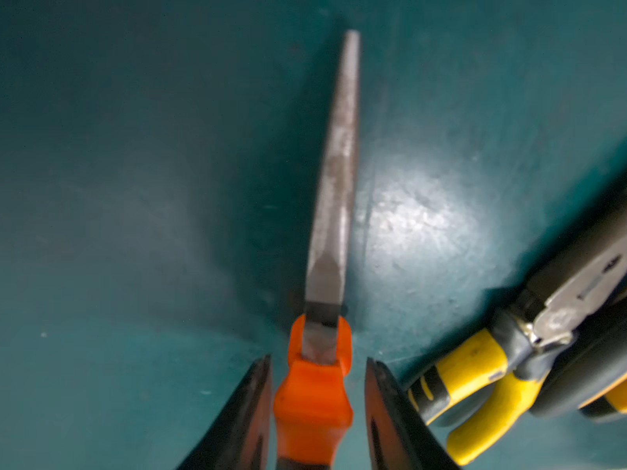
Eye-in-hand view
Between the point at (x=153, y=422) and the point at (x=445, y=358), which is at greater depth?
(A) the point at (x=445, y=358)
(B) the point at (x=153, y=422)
(B)
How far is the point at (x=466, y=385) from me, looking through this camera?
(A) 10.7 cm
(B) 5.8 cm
(A)
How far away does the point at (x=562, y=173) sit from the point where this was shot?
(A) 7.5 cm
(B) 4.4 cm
(A)
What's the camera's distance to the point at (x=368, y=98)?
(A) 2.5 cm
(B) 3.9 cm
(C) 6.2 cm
(C)
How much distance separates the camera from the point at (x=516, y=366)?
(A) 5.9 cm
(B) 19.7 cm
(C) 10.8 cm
(C)
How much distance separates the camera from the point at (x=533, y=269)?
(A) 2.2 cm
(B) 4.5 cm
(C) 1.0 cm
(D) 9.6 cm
(D)
